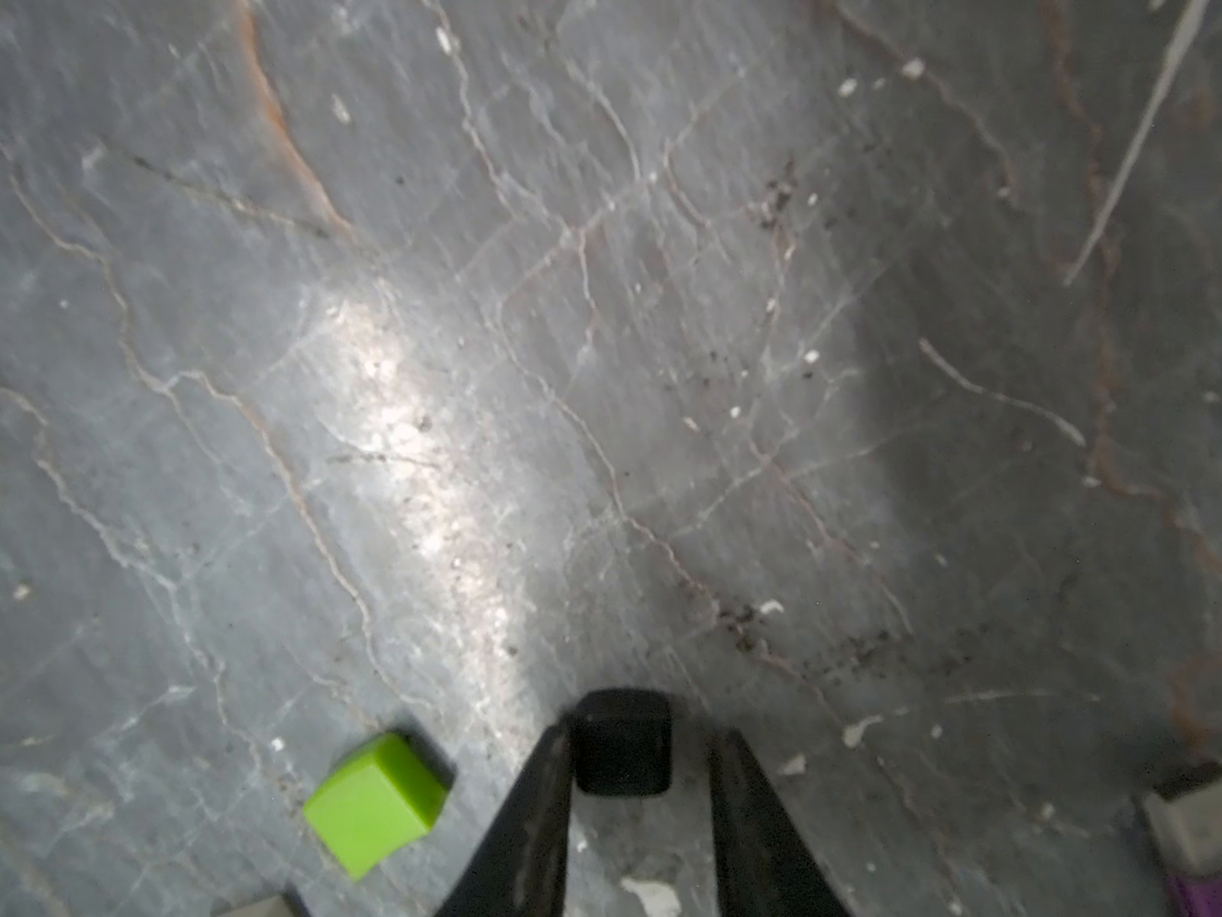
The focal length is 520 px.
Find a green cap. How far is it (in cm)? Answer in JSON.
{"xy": [376, 807], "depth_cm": 9.1}
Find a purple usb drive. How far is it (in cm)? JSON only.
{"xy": [1205, 813], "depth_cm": 9.1}
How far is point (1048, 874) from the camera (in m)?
0.100
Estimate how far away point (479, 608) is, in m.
0.093
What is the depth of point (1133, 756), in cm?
9.5
